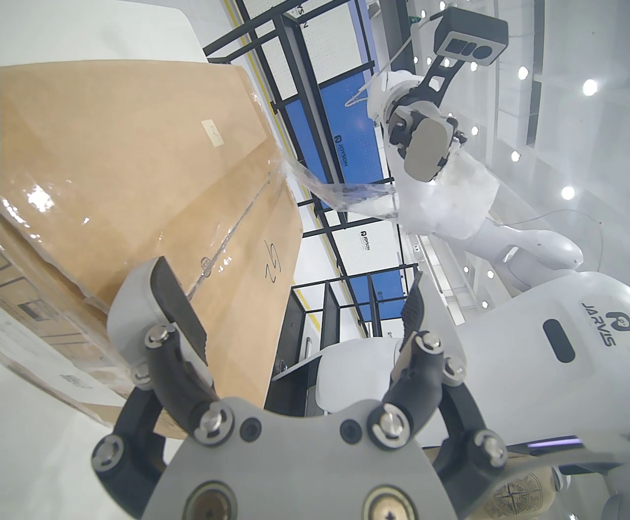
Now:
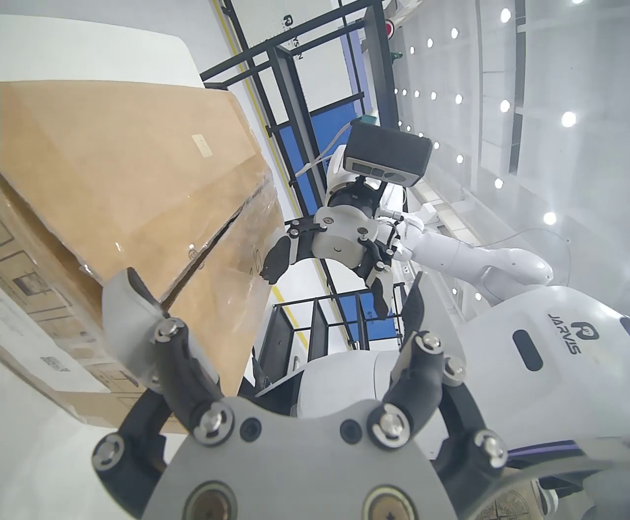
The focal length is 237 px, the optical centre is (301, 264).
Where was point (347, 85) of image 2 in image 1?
[356, 54]
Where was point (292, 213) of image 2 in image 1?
[301, 196]
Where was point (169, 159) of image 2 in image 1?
[181, 150]
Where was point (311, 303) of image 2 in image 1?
[322, 285]
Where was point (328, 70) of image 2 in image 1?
[335, 38]
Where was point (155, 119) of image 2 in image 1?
[161, 103]
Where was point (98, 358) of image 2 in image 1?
[120, 380]
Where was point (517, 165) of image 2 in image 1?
[535, 137]
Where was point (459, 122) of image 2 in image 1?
[475, 91]
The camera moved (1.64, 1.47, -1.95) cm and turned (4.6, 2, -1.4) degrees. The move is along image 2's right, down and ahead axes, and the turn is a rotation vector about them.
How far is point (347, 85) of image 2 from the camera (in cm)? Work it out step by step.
In image 1: (356, 54)
Lens distortion: too large to triangulate
Depth ≈ 244.6 cm
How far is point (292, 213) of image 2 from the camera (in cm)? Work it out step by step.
In image 1: (301, 196)
Lens distortion: small
Corrected for the turn = (301, 196) rotated by (-4.6, -2, 1.4) degrees = (294, 216)
Parallax in y = 216 - 213 = 3 px, too small to triangulate
Depth ≈ 326.2 cm
